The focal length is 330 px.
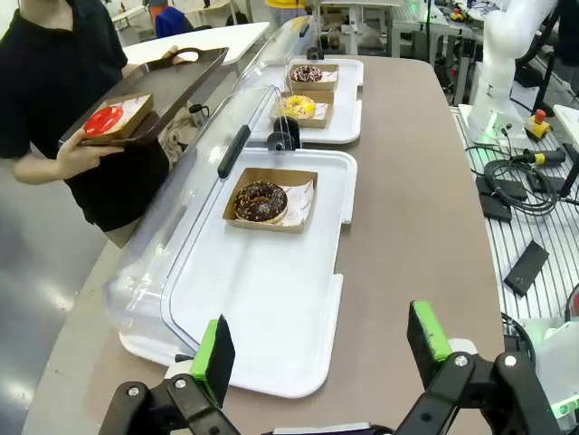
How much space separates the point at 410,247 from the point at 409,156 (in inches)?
9.36

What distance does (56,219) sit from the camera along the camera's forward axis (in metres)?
1.95

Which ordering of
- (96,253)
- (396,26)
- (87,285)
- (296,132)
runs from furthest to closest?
(396,26) → (96,253) → (87,285) → (296,132)

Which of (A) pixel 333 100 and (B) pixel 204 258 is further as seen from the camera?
(A) pixel 333 100

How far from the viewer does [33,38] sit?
0.42 meters

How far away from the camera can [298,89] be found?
2.785 feet

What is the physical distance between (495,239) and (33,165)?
3.337 ft

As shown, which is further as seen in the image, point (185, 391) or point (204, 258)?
point (204, 258)

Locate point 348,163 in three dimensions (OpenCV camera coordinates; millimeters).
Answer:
(114, -111, 612)

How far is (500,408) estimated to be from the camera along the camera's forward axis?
7.3cm

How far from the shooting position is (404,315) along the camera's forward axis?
429 millimetres

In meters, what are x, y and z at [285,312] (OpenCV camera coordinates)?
(-0.005, 0.126, 0.448)

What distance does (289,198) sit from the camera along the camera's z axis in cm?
58.4

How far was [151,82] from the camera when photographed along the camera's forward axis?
2.256 ft

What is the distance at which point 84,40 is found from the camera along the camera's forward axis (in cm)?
53.1

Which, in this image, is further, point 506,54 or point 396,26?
point 396,26

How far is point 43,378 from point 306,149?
1.66 m

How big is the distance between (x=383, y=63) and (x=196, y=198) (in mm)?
897

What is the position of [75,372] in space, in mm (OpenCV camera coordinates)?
(-1015, 713, 1213)

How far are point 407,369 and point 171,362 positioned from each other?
311 mm

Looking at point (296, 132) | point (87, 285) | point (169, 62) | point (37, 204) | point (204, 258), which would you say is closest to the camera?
point (204, 258)

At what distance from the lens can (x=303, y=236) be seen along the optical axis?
0.53m

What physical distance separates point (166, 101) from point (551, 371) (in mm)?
864
